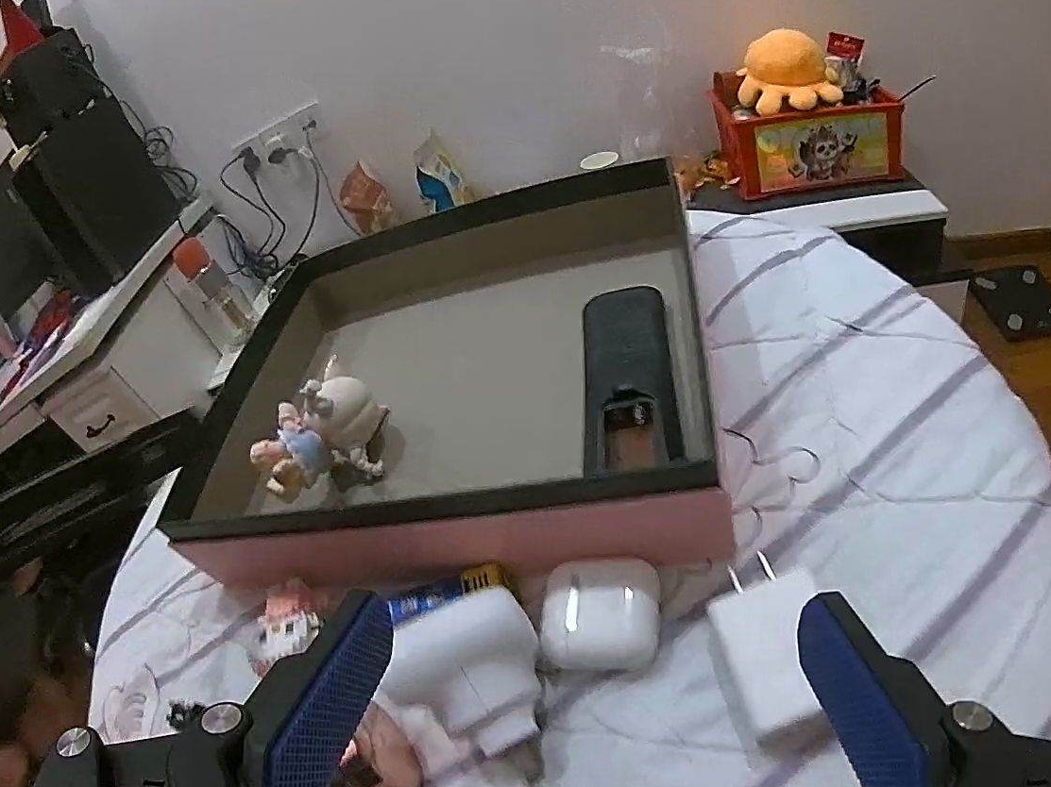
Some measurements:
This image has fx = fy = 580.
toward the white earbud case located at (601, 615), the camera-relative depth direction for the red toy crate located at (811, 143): closer
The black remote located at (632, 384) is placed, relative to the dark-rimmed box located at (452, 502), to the right in this shot.
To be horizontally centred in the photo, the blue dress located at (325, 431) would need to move right.
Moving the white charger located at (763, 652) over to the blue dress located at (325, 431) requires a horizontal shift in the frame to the left.
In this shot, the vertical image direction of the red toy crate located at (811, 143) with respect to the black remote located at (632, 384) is up.
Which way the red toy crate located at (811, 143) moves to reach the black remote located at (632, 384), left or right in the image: left.
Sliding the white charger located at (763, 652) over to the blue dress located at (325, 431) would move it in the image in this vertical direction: up.
